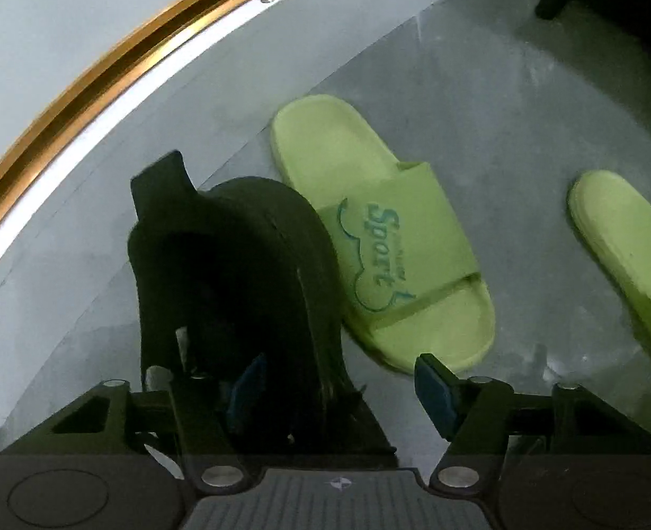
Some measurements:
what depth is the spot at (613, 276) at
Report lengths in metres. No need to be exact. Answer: 0.26 m.
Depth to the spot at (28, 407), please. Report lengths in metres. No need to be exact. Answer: 0.27 m.
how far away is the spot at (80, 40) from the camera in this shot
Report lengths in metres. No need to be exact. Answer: 0.17 m.
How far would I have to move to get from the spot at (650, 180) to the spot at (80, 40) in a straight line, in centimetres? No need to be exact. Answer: 48 cm.
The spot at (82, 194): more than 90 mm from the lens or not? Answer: Yep.
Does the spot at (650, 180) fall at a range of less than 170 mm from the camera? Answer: Nope.
